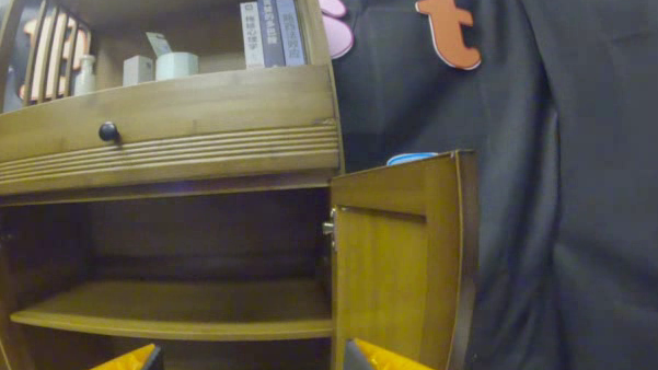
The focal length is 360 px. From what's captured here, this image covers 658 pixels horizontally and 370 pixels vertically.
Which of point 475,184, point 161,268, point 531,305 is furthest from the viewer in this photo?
point 531,305

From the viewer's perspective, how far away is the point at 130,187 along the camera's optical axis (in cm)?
38.2

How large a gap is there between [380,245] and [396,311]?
0.061 metres

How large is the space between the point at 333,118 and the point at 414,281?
0.886ft

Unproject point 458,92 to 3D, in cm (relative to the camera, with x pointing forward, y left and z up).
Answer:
(93.3, -38.1, 29.7)

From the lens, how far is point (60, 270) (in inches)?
20.19

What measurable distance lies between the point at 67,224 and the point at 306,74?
566 millimetres

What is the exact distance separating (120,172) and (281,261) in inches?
17.08

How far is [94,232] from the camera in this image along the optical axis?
25.67 inches

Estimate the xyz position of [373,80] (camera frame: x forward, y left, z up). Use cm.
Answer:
(90.6, -13.1, 31.6)

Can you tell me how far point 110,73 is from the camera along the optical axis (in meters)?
0.699

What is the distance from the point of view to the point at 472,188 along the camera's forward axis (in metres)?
0.164

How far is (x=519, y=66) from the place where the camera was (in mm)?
953

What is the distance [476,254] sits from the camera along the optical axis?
16.3cm

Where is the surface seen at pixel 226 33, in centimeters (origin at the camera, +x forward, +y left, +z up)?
(72.9, 22.0, 40.9)

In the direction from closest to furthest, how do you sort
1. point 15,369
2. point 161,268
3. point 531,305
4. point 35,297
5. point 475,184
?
point 475,184 < point 15,369 < point 35,297 < point 161,268 < point 531,305

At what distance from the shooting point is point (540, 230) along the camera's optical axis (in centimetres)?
90.5

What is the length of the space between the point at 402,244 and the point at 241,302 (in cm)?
37.4

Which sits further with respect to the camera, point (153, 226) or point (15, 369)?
point (153, 226)

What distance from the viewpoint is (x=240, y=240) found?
71.0 centimetres

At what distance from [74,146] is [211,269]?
0.432 meters

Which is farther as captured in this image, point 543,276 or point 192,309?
point 543,276

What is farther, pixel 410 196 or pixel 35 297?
pixel 35 297
